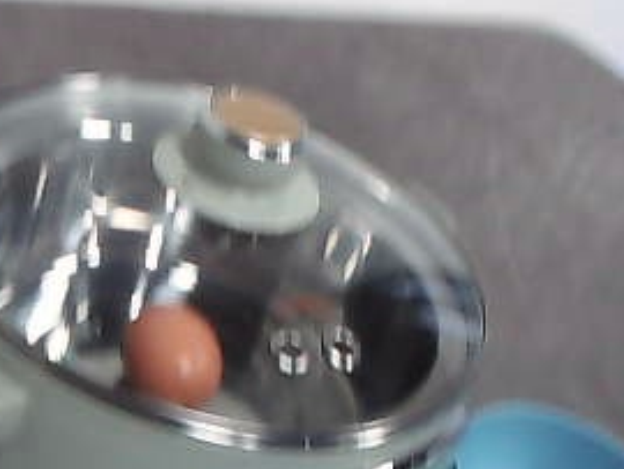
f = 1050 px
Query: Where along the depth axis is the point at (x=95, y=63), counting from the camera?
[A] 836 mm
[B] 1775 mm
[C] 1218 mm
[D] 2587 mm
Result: A
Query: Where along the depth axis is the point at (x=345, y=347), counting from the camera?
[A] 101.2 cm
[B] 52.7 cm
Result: B
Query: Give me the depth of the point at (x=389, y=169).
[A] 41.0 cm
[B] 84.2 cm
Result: B
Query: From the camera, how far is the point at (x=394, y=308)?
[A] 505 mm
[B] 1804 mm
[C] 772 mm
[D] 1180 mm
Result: A
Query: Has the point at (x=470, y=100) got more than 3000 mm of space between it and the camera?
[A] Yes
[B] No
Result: B
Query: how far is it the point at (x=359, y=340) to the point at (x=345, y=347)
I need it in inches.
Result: 0.4 in
